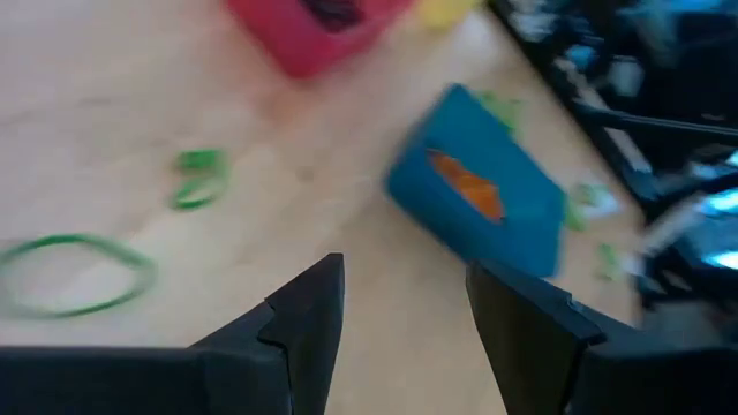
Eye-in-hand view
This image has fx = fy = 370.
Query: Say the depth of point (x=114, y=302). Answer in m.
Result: 0.207 m
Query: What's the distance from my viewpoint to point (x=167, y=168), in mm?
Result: 248 mm
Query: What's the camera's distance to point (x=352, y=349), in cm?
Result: 27.9 cm
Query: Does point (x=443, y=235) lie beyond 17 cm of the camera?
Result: yes
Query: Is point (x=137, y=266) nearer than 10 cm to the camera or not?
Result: no
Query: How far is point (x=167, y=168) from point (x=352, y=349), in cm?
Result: 18.2 cm
